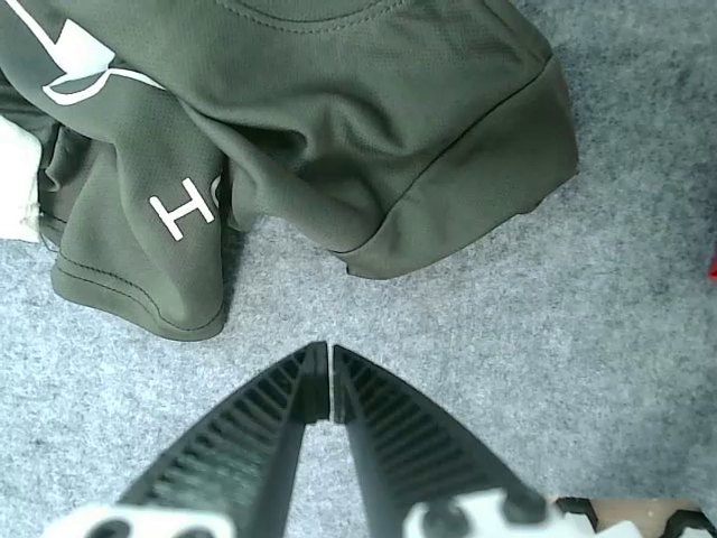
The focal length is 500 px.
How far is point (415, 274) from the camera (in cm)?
23.1
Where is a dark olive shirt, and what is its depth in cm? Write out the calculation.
Location: (337, 124)
Endpoints: (40, 170), (575, 170)
Span in pixels = 575 − 40 = 535 px
Actual span ≈ 21.2 cm
Distance from the camera = focal length × actual span ÷ span in pixels = 500 × 21.2 ÷ 535 = 19.8 cm
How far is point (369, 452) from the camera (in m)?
0.095
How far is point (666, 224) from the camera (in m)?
0.214
